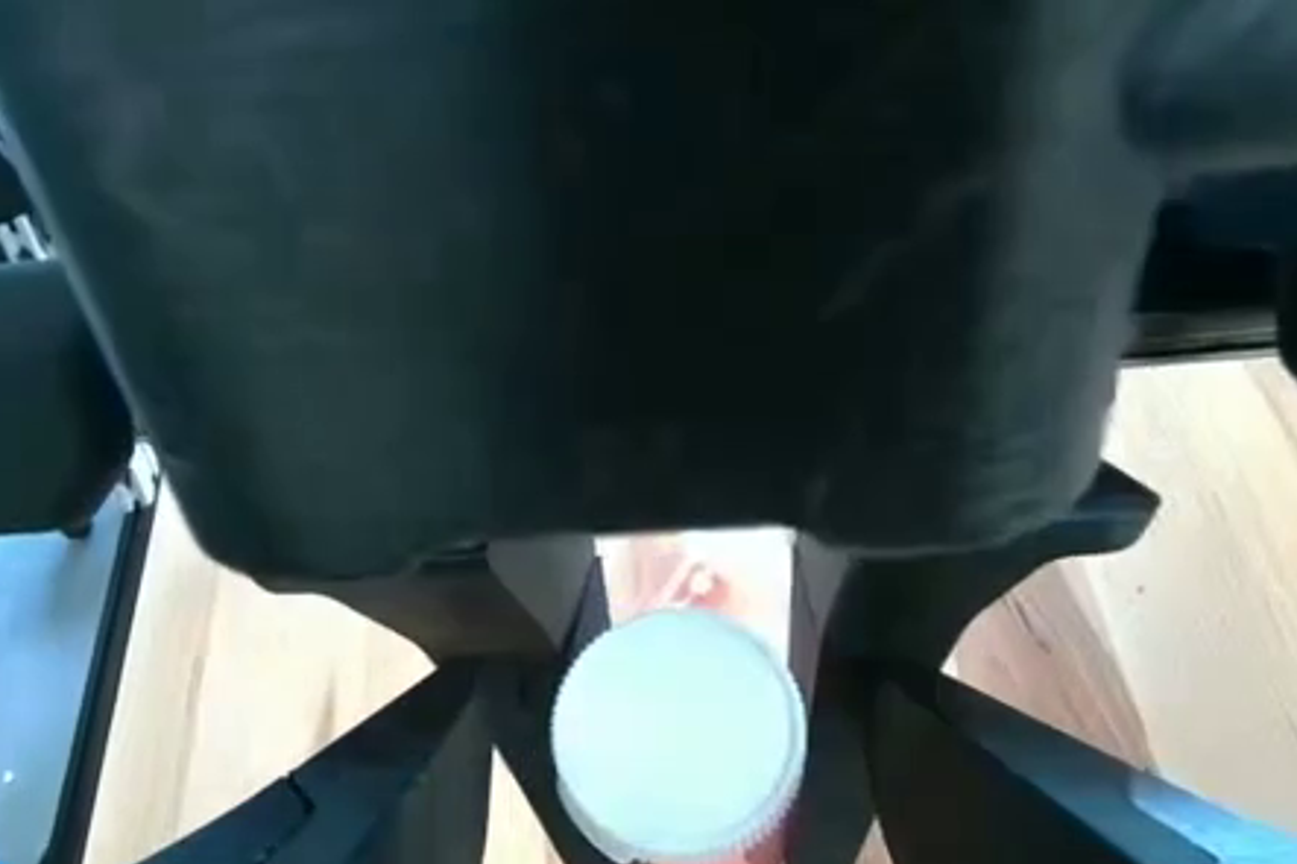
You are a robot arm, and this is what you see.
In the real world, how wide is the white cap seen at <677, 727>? 0.024 m
